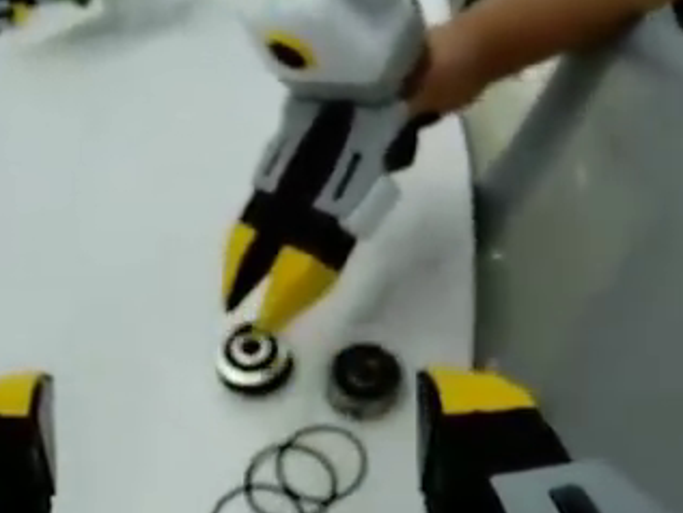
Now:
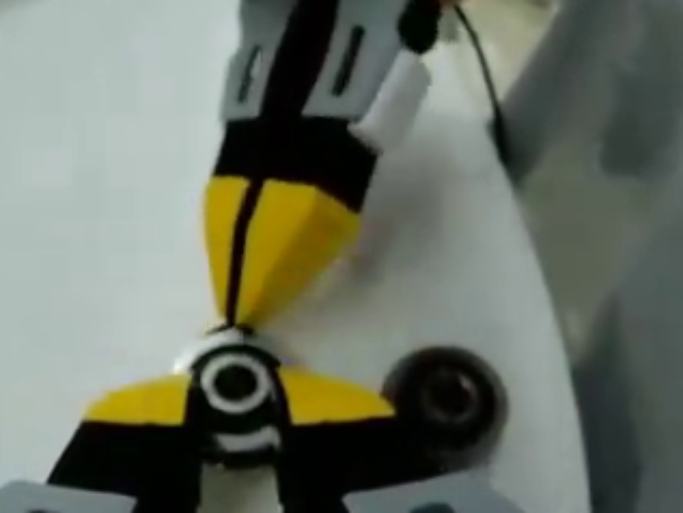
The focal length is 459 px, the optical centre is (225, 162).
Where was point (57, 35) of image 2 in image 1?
[153, 91]
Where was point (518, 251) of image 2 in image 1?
[461, 292]
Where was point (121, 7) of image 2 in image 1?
[206, 65]
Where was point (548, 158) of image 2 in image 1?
[509, 223]
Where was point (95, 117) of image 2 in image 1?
[184, 172]
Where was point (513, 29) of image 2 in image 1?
hidden
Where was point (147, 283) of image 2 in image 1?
[210, 293]
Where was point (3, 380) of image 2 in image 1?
[117, 345]
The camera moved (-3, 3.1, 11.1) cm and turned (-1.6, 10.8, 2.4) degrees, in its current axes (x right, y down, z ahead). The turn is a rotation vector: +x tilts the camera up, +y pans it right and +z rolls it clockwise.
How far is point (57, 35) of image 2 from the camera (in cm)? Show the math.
Match in image 1: (153, 91)
Lens distortion: too large to triangulate
Depth by eye ≈ 44.6 cm
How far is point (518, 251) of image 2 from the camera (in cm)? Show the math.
Match in image 1: (461, 292)
Lens distortion: too large to triangulate
Depth by eye ≈ 17.9 cm
